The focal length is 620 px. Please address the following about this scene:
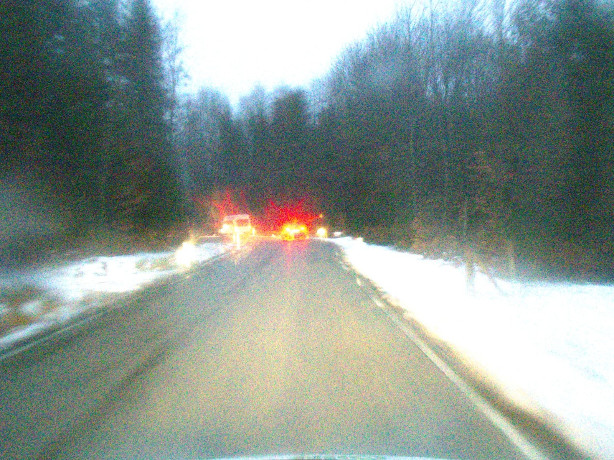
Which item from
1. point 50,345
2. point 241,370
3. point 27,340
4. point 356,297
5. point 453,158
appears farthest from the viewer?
point 453,158

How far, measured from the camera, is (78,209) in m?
27.3

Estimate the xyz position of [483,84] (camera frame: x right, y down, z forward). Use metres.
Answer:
(7.84, -6.17, 27.48)

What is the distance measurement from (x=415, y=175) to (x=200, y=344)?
2697cm

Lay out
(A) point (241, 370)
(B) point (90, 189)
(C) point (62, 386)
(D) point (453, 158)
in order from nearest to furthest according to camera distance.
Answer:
(C) point (62, 386)
(A) point (241, 370)
(B) point (90, 189)
(D) point (453, 158)

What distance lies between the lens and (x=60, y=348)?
8.07 metres

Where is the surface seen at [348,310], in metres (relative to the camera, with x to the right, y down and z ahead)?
(0.73, 1.36, 10.94)

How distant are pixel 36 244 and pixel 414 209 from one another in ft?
62.7

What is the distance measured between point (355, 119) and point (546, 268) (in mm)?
41369

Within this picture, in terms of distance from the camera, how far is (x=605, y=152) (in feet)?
106

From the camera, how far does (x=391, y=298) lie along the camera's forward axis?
1349cm

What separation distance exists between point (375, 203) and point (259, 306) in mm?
49119

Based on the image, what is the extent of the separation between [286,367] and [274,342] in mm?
1386

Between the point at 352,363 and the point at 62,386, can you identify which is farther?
the point at 352,363

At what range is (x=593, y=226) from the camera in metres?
26.0

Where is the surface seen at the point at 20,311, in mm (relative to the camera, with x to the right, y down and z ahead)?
(-5656, 1541, 12219)

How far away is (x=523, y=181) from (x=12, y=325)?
71.7 ft

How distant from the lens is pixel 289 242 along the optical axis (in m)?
53.2

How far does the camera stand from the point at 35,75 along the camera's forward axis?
31.1 m

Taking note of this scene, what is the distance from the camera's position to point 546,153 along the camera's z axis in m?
25.5

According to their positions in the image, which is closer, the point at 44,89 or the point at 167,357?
the point at 167,357

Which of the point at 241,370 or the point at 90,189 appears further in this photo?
the point at 90,189

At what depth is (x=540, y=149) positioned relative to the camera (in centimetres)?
2453
